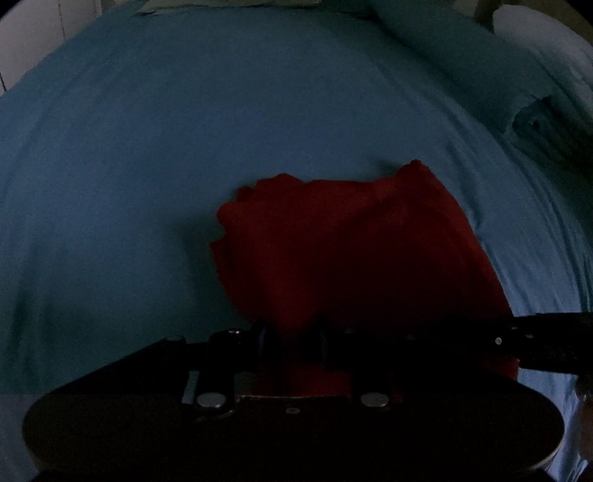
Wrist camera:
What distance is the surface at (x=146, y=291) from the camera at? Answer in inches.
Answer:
8.5in
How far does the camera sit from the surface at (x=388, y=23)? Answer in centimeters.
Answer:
67.5cm
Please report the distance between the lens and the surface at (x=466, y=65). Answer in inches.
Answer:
18.5in
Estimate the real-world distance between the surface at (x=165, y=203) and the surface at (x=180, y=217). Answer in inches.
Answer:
1.1in
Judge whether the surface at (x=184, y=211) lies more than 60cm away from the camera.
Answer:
no
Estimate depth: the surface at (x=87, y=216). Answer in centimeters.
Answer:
23.8cm
